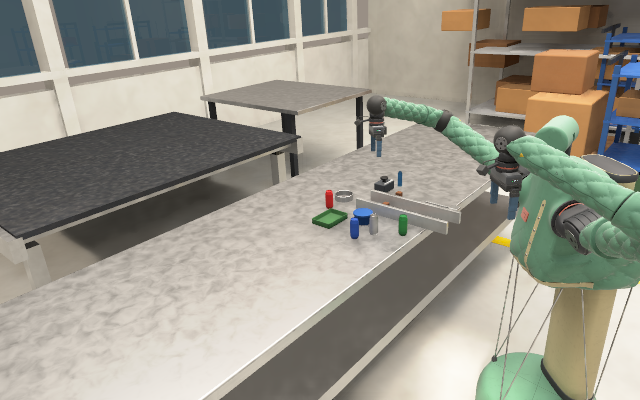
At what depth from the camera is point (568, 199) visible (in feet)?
5.538

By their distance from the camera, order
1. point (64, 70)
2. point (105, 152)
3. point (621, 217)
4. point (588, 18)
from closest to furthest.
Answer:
point (621, 217) → point (105, 152) → point (64, 70) → point (588, 18)

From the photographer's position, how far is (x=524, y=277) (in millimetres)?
3437

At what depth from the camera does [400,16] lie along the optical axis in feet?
29.627

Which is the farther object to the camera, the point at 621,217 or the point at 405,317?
the point at 405,317

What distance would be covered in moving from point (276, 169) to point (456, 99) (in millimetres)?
5399

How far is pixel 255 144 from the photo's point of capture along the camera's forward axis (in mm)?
4333

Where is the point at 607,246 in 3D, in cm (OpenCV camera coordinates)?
(85.5, 13.8, 141.0)

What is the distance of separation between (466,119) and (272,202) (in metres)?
5.577

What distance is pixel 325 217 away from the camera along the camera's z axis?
2.347m

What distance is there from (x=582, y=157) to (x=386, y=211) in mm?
864

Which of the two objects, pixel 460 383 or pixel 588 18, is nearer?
pixel 460 383

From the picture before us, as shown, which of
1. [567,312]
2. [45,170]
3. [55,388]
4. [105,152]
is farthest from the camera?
[105,152]

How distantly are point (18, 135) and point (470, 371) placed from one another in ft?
16.863

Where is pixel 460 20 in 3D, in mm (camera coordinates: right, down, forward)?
(2086, -2665, 7037)

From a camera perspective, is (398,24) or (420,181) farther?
(398,24)

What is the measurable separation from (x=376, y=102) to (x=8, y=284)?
328.8 centimetres

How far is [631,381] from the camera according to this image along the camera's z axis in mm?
2501

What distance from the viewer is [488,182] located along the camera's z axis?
2.695m

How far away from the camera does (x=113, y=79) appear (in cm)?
589.8

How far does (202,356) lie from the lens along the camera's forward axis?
1473 mm

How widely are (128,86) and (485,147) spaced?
5.131 m

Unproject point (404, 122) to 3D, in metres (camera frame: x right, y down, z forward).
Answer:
(1.365, -1.252, 7.656)
